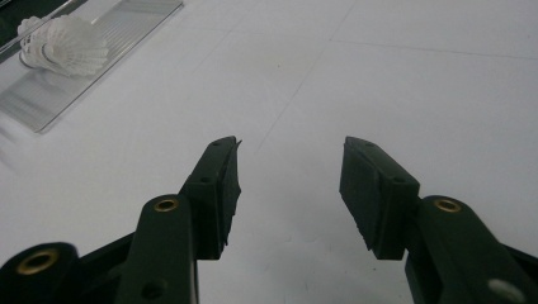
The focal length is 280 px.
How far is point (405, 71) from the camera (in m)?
0.21
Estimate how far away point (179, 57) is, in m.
0.30
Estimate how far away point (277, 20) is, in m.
0.30
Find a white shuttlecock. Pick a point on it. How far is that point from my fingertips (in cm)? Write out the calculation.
Where the fingertips would meet: pixel (290, 173), depth ≈ 11.2 cm
White shuttlecock: pixel (64, 47), depth ≈ 31.7 cm
Ahead = object depth − fingertip depth = 31.7 − 11.2 = 20.5 cm
Right of the fingertips ≈ -24.6 cm
Down from the fingertips ≈ -13.1 cm
Distance = √(ahead² + right² + down²) = √(20.5² + (-24.6)² + (-13.1)²) = 34.6 cm
